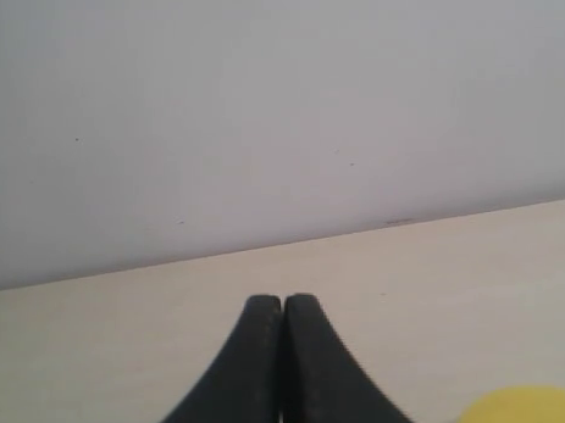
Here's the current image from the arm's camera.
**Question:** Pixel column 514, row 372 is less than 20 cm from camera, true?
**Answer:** nope

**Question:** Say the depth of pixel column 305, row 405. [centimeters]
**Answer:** Roughly 8.1 cm.

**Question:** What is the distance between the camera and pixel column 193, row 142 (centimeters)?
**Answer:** Somewhere near 70.7 cm.

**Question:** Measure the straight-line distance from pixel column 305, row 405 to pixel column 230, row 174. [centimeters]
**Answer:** About 65.4 cm apart.

